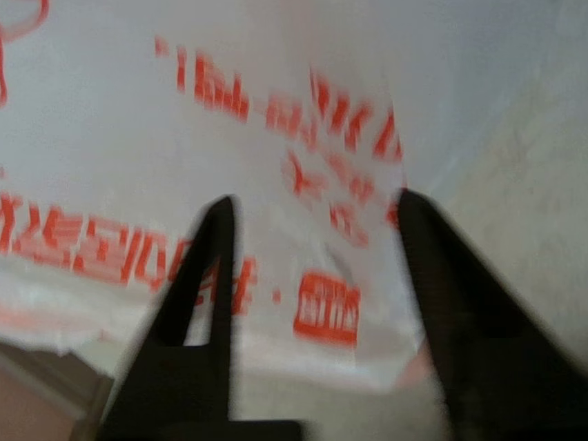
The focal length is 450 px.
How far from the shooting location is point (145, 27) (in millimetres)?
190

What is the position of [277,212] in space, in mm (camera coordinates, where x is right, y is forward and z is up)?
(-8, 232, 4)

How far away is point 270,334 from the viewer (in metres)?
0.229

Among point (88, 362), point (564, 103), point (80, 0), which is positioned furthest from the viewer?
point (88, 362)

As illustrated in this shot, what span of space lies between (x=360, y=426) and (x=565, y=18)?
0.404m

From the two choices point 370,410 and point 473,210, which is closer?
point 473,210

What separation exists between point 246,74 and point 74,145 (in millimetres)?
95

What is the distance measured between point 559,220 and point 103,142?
0.296m

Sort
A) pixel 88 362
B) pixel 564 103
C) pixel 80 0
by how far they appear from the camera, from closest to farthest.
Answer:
1. pixel 80 0
2. pixel 564 103
3. pixel 88 362

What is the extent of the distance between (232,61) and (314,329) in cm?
13.5

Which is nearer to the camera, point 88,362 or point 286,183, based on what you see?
point 286,183

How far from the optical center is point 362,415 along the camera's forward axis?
46.7cm

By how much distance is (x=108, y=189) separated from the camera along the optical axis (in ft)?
0.757

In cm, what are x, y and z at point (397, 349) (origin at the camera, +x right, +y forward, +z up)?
(5.5, 24.2, -6.9)

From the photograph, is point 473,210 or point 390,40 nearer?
point 390,40

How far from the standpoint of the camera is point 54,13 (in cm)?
18.9

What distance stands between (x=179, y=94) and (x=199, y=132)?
20 mm

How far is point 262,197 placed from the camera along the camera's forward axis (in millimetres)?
230

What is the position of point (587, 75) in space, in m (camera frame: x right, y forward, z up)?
(0.166, 0.261, 0.082)

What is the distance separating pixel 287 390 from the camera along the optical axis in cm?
45.6

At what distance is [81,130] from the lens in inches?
8.62

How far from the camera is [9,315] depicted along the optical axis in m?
0.226

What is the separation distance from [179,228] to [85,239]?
0.054 meters
